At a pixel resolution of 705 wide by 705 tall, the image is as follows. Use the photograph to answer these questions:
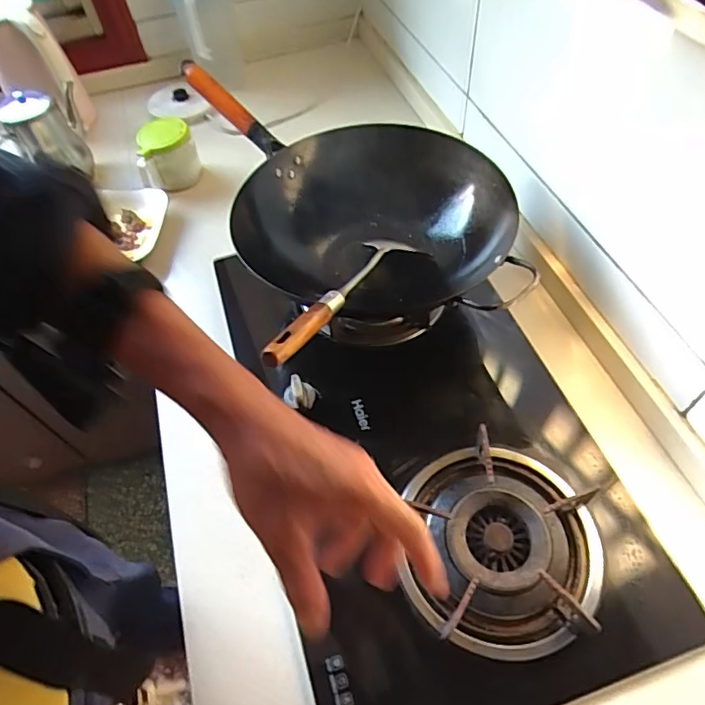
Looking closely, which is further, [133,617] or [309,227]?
[133,617]

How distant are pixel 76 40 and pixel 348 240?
0.800 m

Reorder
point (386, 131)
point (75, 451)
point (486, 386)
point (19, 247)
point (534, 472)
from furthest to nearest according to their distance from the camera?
point (75, 451)
point (486, 386)
point (386, 131)
point (534, 472)
point (19, 247)

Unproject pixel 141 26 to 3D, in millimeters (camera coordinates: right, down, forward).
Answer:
(-445, -689, 1082)

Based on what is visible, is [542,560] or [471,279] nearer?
[542,560]

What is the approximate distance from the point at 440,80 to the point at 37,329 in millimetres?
859

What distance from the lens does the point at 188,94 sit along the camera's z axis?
1.033 metres

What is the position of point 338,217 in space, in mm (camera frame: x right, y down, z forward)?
(-21, -201, 762)

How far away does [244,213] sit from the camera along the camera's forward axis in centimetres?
65.3

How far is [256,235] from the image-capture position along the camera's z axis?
2.165 feet

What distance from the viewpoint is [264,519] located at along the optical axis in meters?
0.293

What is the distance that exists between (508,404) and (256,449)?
35.88 inches

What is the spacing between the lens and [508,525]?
56.1 centimetres

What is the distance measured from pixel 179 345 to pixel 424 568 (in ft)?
0.658

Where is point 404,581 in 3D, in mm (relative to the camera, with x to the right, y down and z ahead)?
(55, 242, 541)

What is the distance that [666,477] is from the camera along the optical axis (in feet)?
2.040

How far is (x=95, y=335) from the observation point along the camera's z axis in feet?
0.958

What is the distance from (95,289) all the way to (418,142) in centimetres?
55.0

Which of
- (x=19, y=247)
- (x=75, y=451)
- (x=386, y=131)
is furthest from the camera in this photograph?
(x=75, y=451)

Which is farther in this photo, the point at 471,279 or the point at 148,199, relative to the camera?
the point at 148,199

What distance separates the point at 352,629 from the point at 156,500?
878mm

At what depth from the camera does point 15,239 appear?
0.916 feet

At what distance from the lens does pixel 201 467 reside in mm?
647
